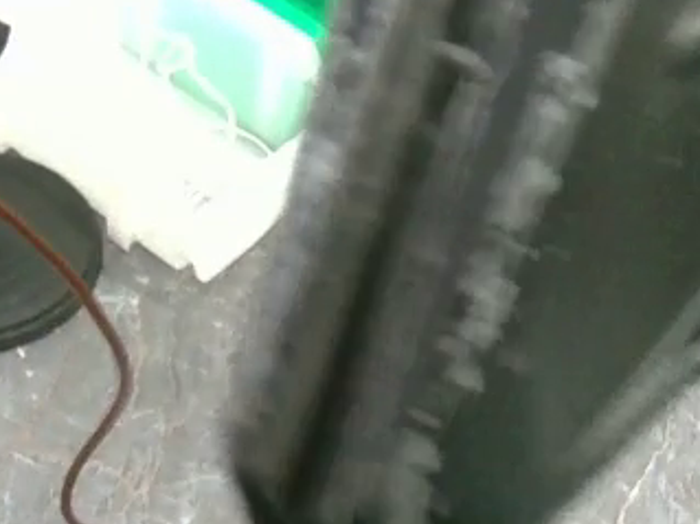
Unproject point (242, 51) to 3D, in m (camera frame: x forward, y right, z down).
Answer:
(0.510, -0.056, -0.110)

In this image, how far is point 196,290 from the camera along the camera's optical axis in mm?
474

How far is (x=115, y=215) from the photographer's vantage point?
0.471 meters

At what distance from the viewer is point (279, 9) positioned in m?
0.494

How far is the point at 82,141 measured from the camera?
446 mm

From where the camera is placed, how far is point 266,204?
471 mm

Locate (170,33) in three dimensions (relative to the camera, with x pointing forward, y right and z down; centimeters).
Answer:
(53.4, -9.8, -12.5)

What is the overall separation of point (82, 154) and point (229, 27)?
109 millimetres

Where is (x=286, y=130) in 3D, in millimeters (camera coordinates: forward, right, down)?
(522, -34, -71)

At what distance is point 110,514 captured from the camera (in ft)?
1.289

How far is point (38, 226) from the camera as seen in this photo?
46.1cm

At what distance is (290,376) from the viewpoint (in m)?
0.051

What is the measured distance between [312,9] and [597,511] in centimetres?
36.7

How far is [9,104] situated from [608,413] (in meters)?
0.459

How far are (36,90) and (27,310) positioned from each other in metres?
0.100

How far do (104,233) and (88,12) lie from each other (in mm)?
132

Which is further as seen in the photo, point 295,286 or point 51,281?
point 51,281

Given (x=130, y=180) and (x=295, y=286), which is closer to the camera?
(x=295, y=286)

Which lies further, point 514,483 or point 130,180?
point 130,180

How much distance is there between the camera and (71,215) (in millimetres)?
470
